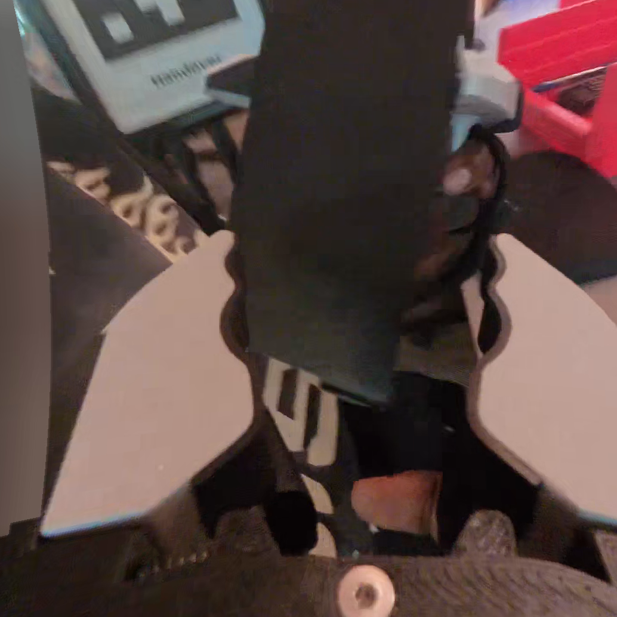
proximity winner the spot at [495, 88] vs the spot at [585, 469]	the spot at [585, 469]
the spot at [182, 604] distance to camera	54 millimetres
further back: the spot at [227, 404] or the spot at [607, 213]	the spot at [607, 213]
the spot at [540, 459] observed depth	67 millimetres
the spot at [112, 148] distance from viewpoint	331 millimetres
